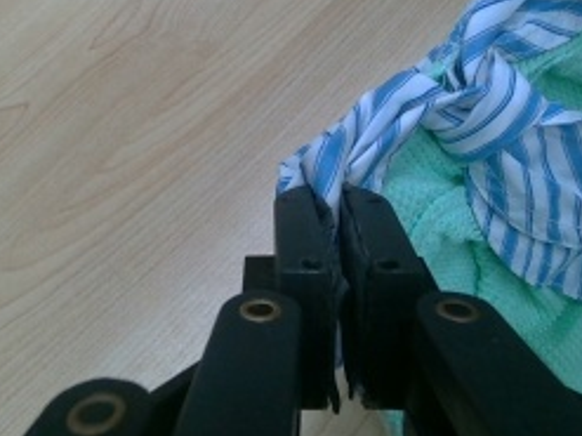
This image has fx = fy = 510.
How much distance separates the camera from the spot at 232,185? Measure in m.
That's 0.207 m.
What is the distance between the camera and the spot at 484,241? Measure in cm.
Roughly 13.1 cm from the viewpoint.
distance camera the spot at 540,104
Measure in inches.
Depth: 4.1 in.
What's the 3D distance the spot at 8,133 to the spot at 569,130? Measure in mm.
I'd say 211 mm.
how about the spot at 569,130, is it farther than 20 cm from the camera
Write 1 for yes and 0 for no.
0
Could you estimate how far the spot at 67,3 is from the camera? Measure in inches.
9.3 in or so.
